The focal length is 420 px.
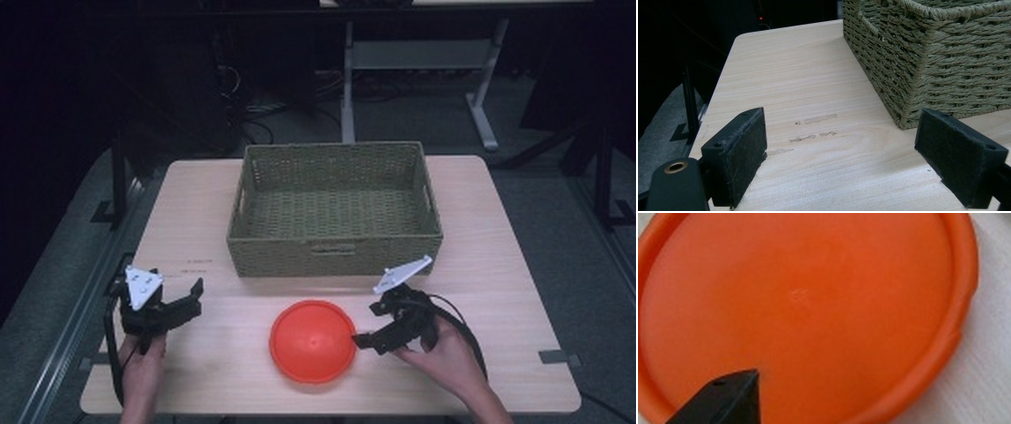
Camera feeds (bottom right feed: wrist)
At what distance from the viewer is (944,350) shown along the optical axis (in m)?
0.138

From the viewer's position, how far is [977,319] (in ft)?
0.523

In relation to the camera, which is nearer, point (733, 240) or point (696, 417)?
point (696, 417)

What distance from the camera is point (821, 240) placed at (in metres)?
0.191

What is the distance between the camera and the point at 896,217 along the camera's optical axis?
0.596 ft

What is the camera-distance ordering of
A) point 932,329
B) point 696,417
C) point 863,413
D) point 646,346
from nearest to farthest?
point 696,417 → point 863,413 → point 932,329 → point 646,346

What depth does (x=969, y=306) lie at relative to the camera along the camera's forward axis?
0.163m

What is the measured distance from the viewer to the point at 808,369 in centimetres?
16.7

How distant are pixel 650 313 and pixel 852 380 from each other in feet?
0.316

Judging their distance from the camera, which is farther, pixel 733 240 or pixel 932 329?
pixel 733 240

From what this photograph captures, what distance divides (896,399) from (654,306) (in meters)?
0.119

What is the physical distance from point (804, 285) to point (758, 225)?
0.039 metres

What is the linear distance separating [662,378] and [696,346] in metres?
0.019

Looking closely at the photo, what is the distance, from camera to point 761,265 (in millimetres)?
194

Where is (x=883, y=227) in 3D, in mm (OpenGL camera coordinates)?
(26, 39, -183)

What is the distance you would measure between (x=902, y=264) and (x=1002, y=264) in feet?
0.133

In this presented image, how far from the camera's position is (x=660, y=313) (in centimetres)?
19.1

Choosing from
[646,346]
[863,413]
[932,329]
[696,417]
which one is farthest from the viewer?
[646,346]

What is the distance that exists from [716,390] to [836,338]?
87 mm

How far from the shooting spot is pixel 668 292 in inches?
7.70

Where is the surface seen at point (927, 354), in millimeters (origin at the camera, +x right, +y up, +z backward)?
(35, -12, -138)

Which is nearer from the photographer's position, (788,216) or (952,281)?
(952,281)

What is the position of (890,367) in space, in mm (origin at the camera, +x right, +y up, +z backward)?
(25, -18, -154)
